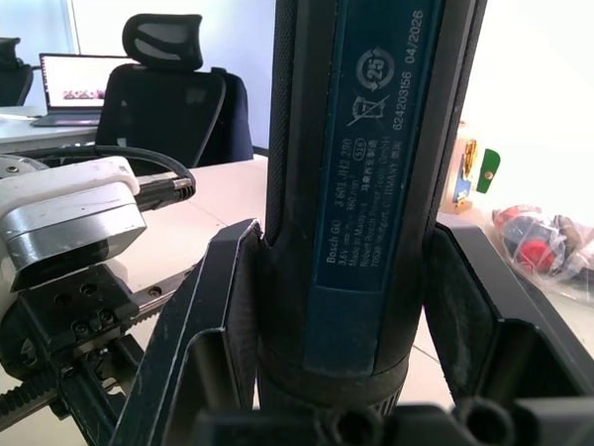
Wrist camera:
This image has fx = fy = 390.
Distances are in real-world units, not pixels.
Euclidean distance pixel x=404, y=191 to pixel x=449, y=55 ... 2.4 cm.
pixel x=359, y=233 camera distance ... 7.2 cm.
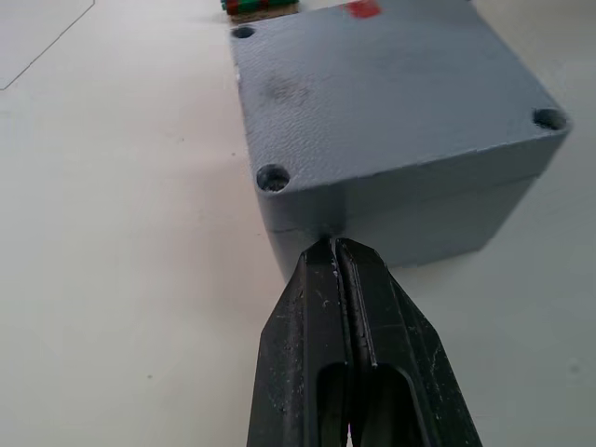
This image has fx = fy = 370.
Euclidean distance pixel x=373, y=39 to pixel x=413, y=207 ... 5.2 cm.
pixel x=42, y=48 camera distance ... 24.1 cm.
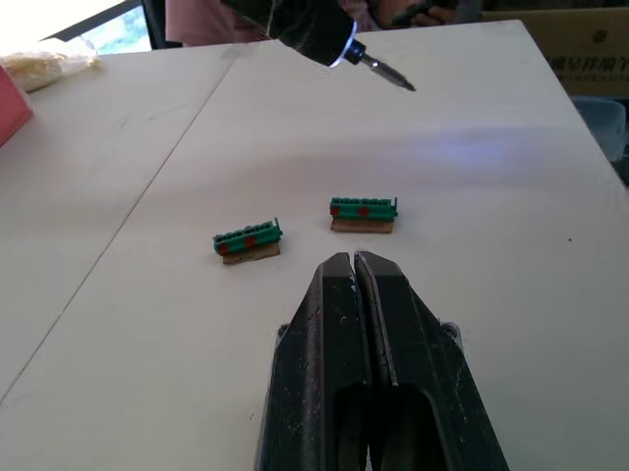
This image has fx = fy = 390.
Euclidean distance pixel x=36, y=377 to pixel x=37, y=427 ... 3.4 cm.
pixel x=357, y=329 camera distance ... 6.5 cm.
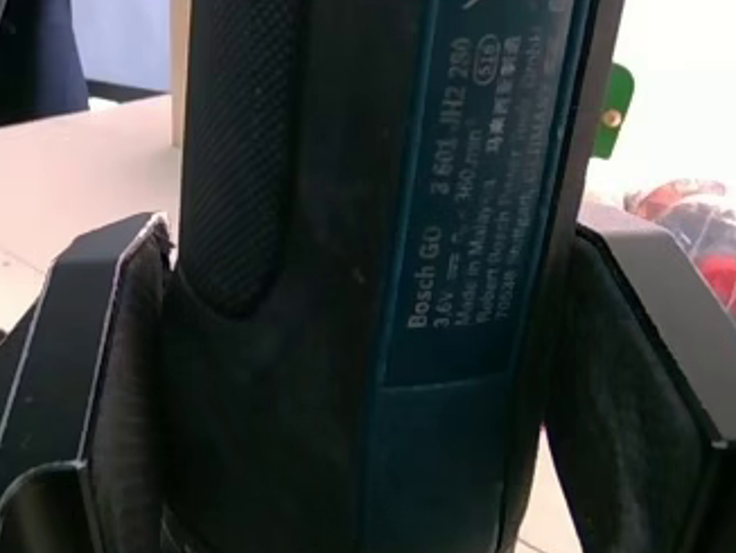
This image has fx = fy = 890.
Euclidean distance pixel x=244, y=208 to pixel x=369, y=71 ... 1.6 cm.
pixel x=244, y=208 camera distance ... 7.3 cm.
